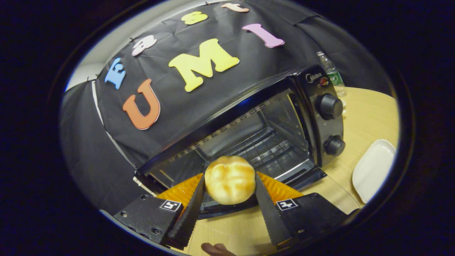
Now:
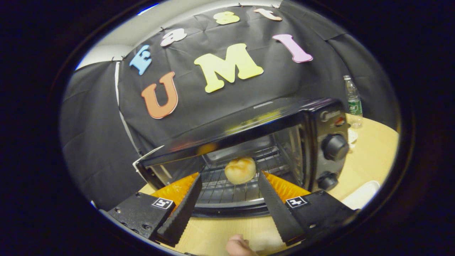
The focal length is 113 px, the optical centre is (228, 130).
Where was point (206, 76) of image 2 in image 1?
[184, 76]
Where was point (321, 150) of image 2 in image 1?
[317, 110]
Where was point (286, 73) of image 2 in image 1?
[262, 59]
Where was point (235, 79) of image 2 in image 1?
[213, 73]
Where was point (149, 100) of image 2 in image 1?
[132, 112]
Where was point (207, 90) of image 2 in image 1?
[187, 89]
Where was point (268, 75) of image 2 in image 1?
[244, 64]
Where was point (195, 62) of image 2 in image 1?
[170, 64]
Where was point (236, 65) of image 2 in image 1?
[212, 59]
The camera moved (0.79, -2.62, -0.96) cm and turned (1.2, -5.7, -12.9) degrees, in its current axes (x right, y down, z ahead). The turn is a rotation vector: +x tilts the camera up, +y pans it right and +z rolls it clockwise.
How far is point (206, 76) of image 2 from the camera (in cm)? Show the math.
In image 1: (184, 76)
Lens distortion: too large to triangulate
Depth by eye ≈ 58.8 cm
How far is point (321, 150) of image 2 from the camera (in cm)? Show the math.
In image 1: (317, 110)
Lens distortion: too large to triangulate
Depth by eye ≈ 10.5 cm
